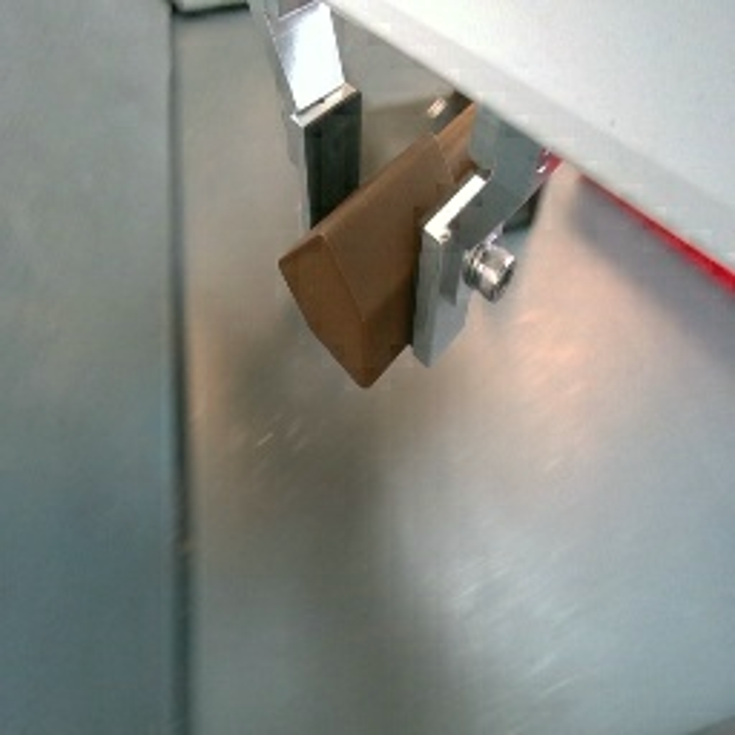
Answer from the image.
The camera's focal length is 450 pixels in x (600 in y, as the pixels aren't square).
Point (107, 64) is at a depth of 0.31m.
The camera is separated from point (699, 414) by 0.22m.
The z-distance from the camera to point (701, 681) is 0.17m.
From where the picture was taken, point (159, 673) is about 0.16m away.
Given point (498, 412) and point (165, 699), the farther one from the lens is point (498, 412).
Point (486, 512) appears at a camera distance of 0.20m.
